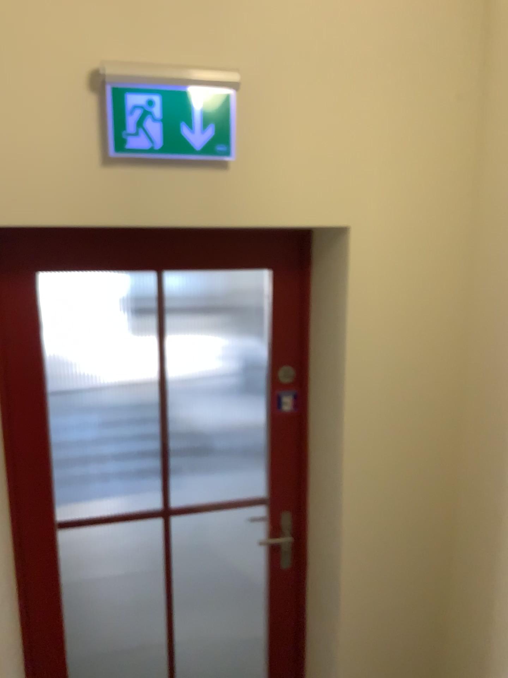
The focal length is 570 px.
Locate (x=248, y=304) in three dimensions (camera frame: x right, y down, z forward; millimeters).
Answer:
(-38, -192, 3404)

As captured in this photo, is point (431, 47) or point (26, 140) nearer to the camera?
point (26, 140)

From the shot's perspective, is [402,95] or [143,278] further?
[143,278]

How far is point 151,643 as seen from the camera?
2957 mm

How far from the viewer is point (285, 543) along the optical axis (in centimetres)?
214

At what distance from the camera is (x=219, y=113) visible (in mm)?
1448

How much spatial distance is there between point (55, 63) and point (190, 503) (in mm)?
1537

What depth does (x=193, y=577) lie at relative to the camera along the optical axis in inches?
137

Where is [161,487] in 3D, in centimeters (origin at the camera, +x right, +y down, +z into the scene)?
(-34, 55, 209)

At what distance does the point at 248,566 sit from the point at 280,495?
5.63ft

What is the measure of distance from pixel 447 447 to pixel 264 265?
0.85 meters

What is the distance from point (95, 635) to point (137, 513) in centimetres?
138

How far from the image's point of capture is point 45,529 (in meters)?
1.94

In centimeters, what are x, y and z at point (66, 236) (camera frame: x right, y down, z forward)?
(-59, -31, 178)

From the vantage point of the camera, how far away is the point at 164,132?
1.43m

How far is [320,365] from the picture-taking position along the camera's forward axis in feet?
6.32

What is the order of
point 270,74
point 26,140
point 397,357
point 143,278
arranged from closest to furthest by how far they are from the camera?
point 26,140 → point 270,74 → point 397,357 → point 143,278

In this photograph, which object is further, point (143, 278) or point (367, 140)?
point (143, 278)

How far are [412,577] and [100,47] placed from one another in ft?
6.01

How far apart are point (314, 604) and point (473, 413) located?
0.98 meters

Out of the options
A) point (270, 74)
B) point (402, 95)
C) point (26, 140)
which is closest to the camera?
point (26, 140)

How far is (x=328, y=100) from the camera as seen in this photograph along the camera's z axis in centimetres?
156

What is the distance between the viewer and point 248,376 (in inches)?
132
